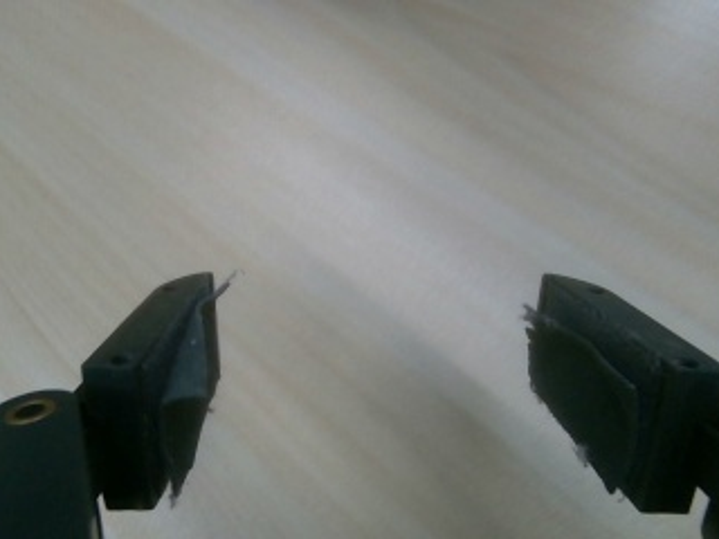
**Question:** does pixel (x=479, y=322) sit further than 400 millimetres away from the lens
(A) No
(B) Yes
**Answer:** A

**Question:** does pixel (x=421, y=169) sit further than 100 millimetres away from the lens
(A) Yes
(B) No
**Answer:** A

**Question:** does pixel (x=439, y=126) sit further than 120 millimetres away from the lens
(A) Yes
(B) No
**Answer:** A

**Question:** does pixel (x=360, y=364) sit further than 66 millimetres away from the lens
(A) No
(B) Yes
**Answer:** B

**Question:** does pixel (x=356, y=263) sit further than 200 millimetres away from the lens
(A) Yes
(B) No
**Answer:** B

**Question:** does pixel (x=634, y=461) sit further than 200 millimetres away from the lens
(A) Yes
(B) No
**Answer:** B

